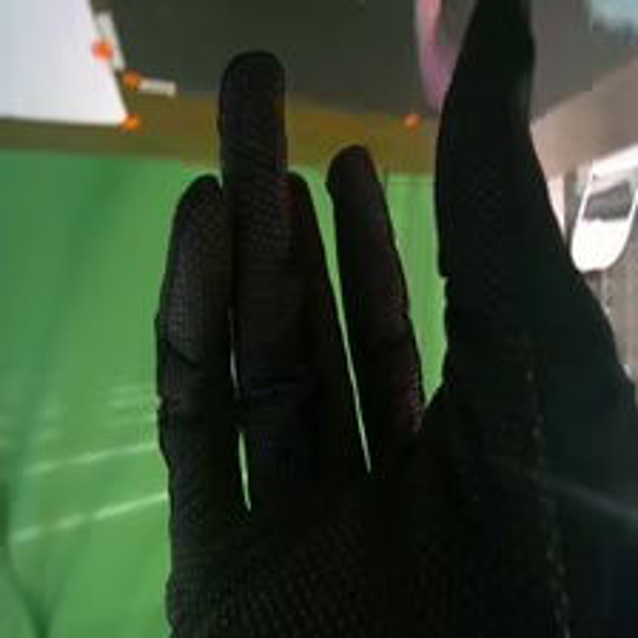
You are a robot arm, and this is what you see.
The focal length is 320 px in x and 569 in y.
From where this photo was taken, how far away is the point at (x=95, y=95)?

Its depth is about 26.3 cm.

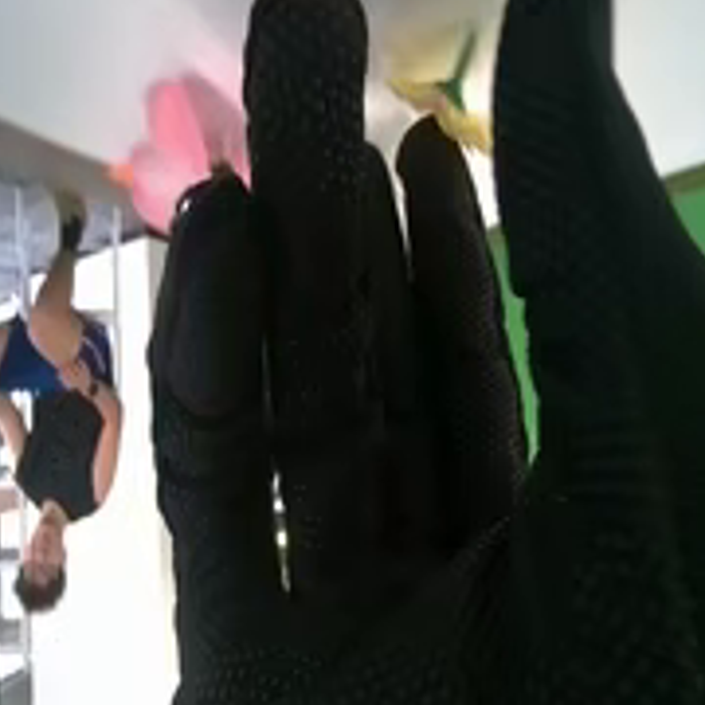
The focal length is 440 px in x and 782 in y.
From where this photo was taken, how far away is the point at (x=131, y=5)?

Its depth is about 12.0 cm.

